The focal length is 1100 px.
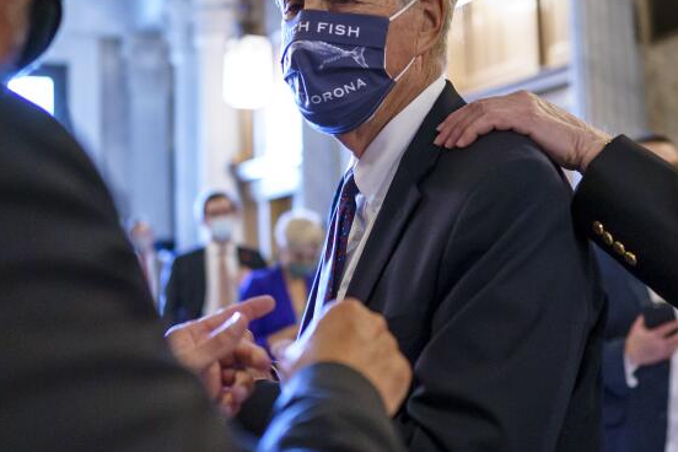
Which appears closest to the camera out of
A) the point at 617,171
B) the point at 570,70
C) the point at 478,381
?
the point at 478,381

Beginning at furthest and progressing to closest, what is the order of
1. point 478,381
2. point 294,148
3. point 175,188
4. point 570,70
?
1. point 175,188
2. point 294,148
3. point 570,70
4. point 478,381

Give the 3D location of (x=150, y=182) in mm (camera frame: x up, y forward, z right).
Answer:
(629, 15784, -2679)

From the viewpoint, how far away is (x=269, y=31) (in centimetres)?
1257

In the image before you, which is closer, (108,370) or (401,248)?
(108,370)

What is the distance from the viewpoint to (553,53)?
25.1ft

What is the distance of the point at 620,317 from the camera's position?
3.83m

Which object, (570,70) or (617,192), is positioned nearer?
(617,192)

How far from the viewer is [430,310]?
1.50 metres

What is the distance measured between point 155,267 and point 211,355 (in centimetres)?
1006

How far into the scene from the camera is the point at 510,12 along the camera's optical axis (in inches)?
320

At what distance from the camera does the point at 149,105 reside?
629 inches

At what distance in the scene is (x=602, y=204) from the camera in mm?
1586

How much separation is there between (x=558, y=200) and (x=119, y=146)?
585 inches

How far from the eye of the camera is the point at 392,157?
1.80 m

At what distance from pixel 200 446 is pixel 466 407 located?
2.26 ft

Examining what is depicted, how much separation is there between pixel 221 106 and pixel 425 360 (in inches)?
482

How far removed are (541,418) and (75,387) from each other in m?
0.84

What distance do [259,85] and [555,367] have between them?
30.2ft

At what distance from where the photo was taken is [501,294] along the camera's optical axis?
1.40 meters

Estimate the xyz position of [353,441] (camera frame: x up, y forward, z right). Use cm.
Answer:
(-16, 84, 1)

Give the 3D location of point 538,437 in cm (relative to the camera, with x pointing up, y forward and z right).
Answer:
(-27, 137, 25)

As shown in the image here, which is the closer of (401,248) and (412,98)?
(401,248)
